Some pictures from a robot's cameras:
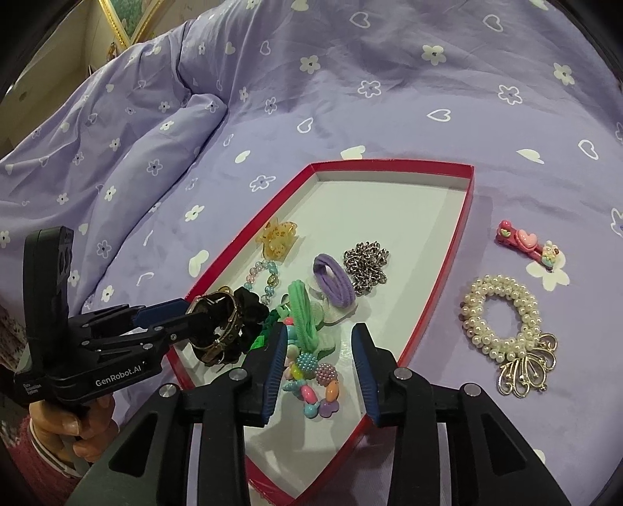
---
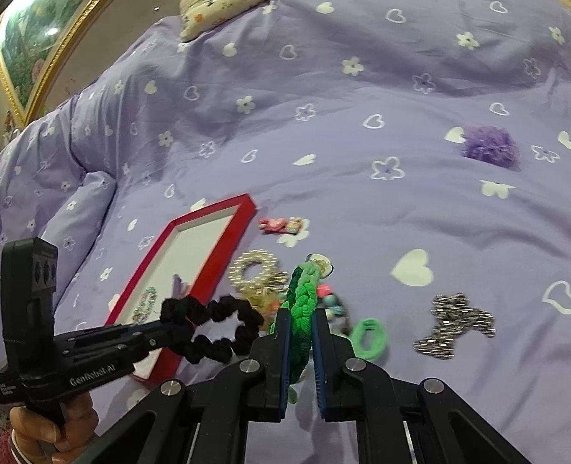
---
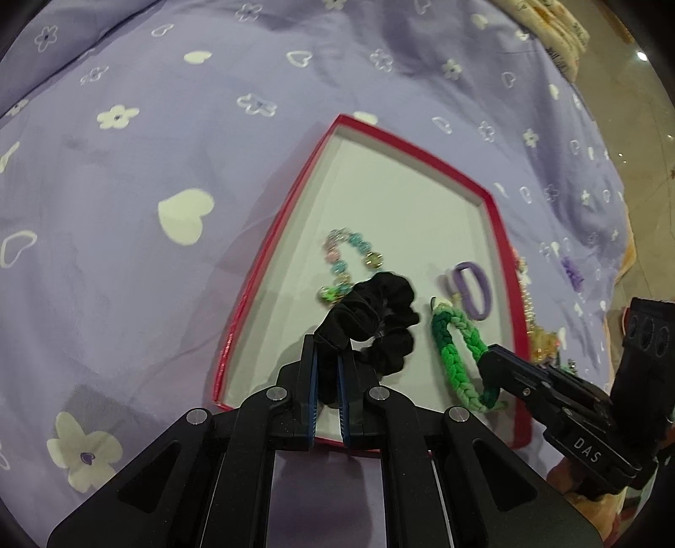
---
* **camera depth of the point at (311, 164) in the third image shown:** 0.18 m.
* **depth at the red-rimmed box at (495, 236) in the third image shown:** 0.24 m.
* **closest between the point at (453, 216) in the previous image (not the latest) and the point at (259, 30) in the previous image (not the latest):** The point at (453, 216) in the previous image (not the latest).
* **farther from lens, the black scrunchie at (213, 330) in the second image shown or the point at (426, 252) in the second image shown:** The black scrunchie at (213, 330) in the second image shown.
